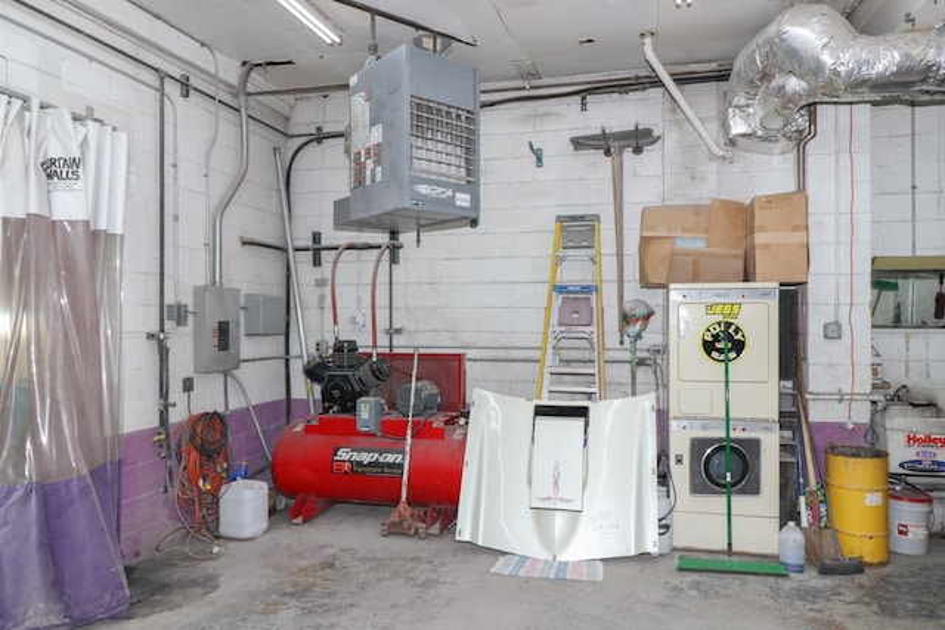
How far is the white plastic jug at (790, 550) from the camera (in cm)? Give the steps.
Edges: (792, 521), (792, 572)
Actual size: about 30.2 cm
Size in pixels = 572 - 521 = 51 px
Focal length: about 660 px
Distance from the camera = focal length * actual size / size in pixels = 660 * 30.2 / 51 = 390.8 cm
